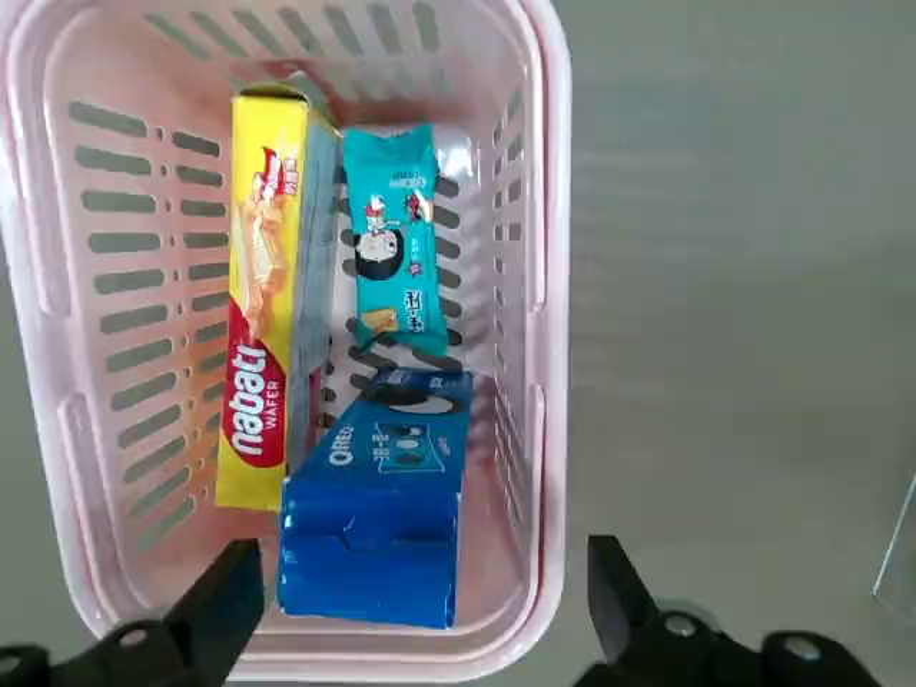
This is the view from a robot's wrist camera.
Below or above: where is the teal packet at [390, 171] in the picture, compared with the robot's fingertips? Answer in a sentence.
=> The teal packet at [390, 171] appears above the robot's fingertips in the picture.
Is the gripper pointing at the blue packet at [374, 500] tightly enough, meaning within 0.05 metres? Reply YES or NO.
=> YES.
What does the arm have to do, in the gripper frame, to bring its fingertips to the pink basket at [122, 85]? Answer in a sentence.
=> Using the gripper's own axes, the move from the fingertips to the pink basket at [122, 85] is 0.133 metres to the left, 0.154 metres up and 0.091 metres forward.
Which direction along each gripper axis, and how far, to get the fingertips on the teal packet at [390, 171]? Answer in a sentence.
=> Shift 0.030 metres to the left, 0.132 metres up and 0.161 metres forward.
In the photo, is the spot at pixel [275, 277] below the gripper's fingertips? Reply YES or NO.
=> NO.
